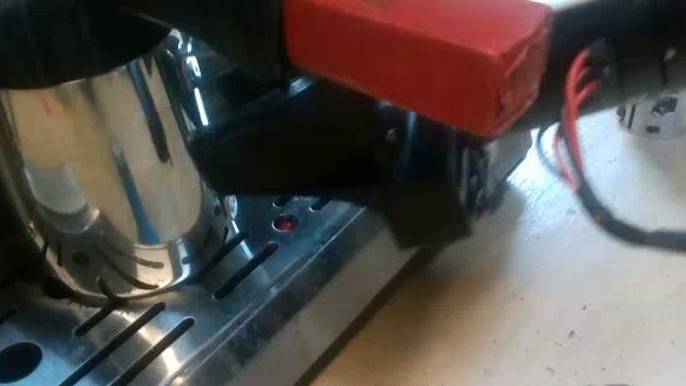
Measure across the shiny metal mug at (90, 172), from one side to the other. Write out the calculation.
Actual size ≈ 6.8 cm
Edge pixels: (14, 209), (182, 130)
Size in the image = √((182 - 14)² + (209 - 130)²) = 186 px
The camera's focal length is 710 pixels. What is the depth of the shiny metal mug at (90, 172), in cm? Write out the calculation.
Depth = focal length · actual size / size in the image = 710 · 6.8 / 186 = 26.0 cm
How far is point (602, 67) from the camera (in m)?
0.205
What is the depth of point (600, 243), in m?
0.360
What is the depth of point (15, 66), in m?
0.218
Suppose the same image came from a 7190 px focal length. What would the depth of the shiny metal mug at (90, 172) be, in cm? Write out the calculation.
Depth = focal length · actual size / size in the image = 7190 · 6.8 / 186 = 262.9 cm
